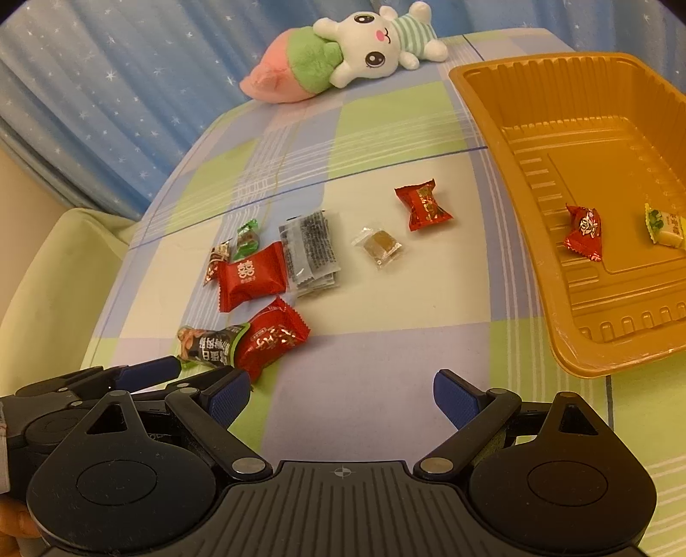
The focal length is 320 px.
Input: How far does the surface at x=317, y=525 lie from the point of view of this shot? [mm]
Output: The surface at x=317, y=525 sits about 42 millimetres away.
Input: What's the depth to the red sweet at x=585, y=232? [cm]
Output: Around 16 centimetres.
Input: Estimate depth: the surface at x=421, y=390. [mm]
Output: Depth: 180 millimetres.
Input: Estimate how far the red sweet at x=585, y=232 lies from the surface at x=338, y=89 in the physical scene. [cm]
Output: I'd say 45 centimetres.
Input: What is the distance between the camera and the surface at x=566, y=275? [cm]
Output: Roughly 17 centimetres from the viewpoint.
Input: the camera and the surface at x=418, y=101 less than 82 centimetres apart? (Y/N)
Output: Y
